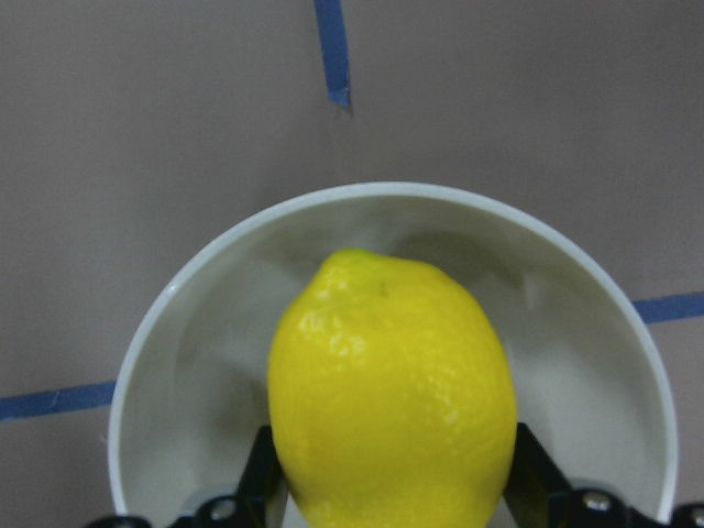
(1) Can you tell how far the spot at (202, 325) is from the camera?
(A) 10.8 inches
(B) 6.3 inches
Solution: B
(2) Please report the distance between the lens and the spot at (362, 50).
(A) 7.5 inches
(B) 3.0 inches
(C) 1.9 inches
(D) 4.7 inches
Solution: A
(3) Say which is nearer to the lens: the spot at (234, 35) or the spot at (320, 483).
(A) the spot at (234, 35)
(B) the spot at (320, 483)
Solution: B
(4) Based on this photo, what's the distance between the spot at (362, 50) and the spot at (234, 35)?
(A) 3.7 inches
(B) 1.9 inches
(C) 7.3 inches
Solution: B
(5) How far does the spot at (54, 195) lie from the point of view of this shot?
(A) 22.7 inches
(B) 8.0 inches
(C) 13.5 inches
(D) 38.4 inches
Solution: B
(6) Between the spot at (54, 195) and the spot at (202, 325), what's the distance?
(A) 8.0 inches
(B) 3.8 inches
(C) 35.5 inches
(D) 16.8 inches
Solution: B
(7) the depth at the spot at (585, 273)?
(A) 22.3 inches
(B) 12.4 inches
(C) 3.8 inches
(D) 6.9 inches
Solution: D
